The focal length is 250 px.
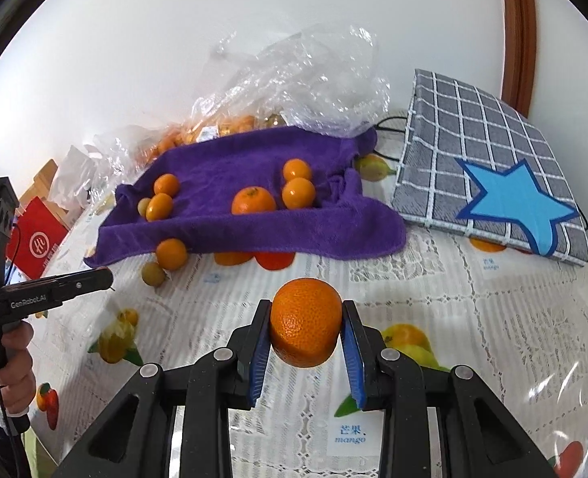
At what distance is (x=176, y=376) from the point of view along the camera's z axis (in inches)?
2.72

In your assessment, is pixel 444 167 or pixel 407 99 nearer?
pixel 444 167

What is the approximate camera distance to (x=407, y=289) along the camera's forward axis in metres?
0.17

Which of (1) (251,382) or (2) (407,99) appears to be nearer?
(1) (251,382)

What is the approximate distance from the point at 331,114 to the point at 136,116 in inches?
21.25

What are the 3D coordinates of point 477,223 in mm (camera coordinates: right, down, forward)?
(159, -14, 172)

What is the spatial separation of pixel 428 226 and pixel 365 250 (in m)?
0.07

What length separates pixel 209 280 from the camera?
218 mm

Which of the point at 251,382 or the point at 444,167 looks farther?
the point at 444,167

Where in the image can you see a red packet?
[37,240]

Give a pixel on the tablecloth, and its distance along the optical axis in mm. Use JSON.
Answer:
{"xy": [443, 284], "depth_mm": 165}

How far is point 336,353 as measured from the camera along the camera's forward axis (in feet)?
0.50

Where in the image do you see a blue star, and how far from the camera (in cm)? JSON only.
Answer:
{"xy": [492, 179], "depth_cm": 20.6}

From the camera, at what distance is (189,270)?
0.23m

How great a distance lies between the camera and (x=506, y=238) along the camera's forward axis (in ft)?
0.52

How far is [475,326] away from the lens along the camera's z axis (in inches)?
5.34

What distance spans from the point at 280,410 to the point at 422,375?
103 mm

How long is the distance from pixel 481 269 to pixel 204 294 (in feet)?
0.79

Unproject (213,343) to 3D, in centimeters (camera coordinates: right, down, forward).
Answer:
(-6.2, 8.0, 17.2)

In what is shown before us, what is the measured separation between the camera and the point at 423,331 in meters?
0.15
